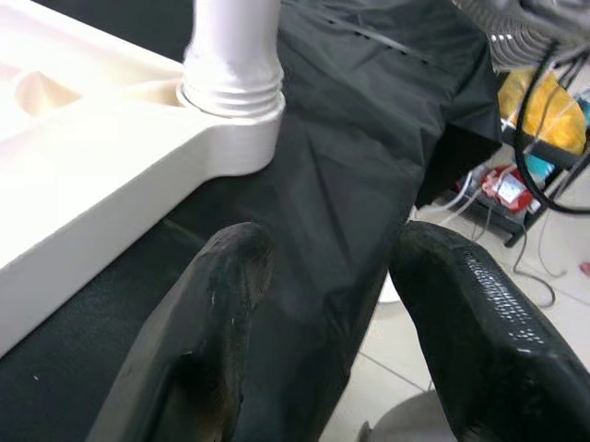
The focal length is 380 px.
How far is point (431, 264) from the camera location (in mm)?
79

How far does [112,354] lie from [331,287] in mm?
85

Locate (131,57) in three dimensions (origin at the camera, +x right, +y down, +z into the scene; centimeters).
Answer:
(-8.9, -8.6, 19.8)

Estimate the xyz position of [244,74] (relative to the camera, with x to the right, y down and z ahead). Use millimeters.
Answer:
(-25, -66, 170)

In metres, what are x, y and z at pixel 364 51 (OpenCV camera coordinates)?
(0.062, -0.159, 0.353)

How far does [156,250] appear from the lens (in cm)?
15.4

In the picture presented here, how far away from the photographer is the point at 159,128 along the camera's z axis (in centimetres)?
16.4

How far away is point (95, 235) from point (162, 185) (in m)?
0.036

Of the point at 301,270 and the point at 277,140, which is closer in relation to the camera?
the point at 301,270

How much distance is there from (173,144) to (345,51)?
239mm

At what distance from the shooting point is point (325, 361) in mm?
142

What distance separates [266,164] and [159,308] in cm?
14.8

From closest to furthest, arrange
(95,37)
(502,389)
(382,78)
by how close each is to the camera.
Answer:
(502,389) → (95,37) → (382,78)

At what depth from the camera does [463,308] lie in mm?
66

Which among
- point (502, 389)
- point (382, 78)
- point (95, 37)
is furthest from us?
point (382, 78)

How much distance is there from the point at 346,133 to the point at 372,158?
0.090 ft

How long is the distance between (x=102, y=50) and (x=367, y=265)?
18.0 cm

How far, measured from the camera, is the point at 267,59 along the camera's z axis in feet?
0.568

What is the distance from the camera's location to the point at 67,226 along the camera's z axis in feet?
0.399

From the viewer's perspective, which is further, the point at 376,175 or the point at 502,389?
the point at 376,175

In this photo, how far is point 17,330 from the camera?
0.118 meters

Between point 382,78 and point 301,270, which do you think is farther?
point 382,78

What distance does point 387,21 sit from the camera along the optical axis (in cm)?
41.6
